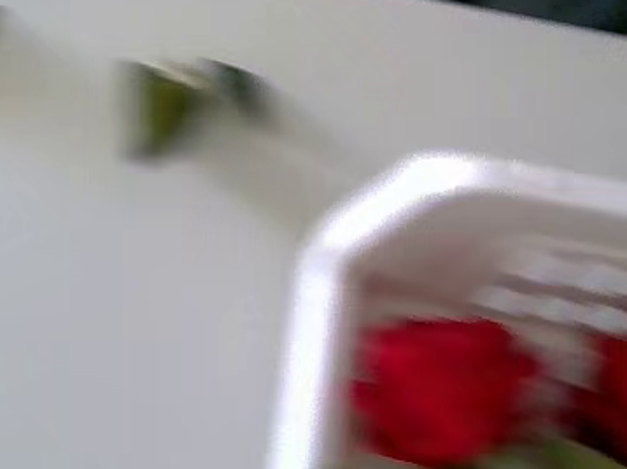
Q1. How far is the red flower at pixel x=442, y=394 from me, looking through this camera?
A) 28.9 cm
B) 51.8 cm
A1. A

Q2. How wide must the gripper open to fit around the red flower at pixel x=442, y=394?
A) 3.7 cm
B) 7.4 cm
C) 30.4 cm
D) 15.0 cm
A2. B

